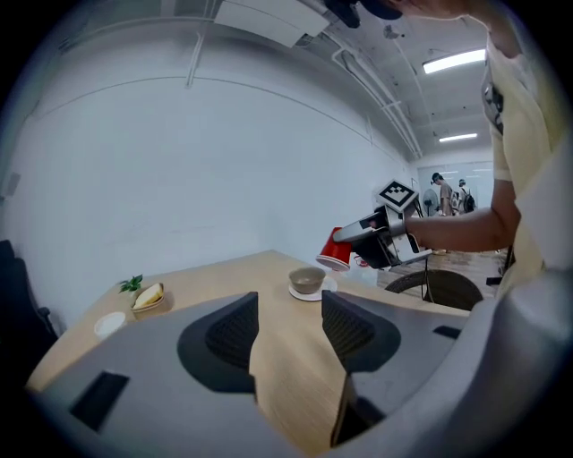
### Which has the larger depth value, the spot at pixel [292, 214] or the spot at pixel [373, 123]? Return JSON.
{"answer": "spot at pixel [373, 123]"}

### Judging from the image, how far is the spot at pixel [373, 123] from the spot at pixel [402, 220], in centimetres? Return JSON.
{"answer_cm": 315.5}

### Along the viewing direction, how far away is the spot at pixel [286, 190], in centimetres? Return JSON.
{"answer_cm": 103.9}

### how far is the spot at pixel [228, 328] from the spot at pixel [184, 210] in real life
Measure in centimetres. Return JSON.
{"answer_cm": 85.6}

